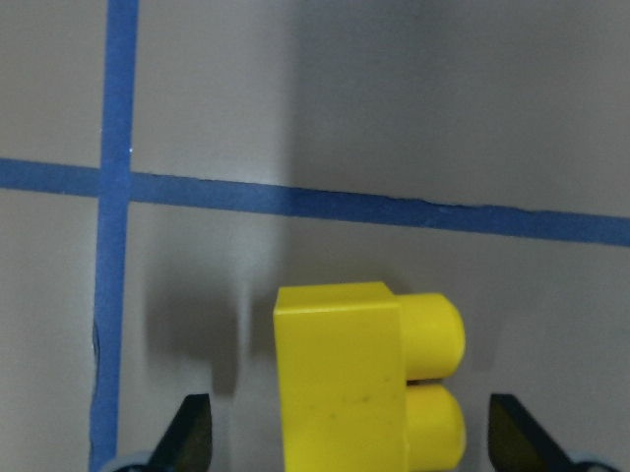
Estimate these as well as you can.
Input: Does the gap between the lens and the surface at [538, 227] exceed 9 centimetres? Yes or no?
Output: Yes
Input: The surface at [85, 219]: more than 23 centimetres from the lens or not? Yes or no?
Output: No
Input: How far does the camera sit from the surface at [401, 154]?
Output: 15.8 centimetres
